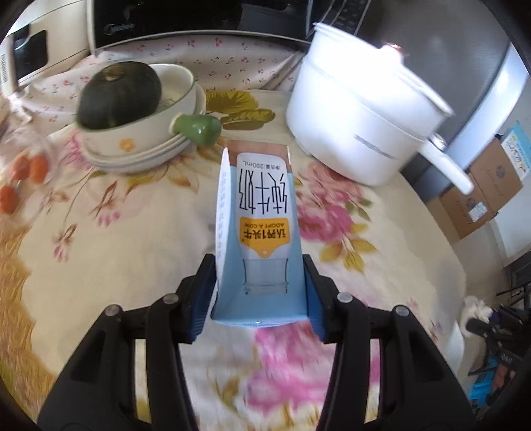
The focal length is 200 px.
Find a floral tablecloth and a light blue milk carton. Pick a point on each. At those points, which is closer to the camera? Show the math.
Floral tablecloth: pixel (133, 252), depth ≈ 15.5 cm
Light blue milk carton: pixel (259, 238), depth ≈ 10.3 cm
Depths: 10.3 < 15.5
Closer to the camera: light blue milk carton
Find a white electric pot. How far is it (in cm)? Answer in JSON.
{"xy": [358, 119], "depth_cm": 18.8}
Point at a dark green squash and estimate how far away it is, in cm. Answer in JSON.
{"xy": [119, 94], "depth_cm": 13.6}
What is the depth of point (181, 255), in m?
0.165
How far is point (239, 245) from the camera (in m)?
0.100
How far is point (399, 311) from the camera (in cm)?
6.1
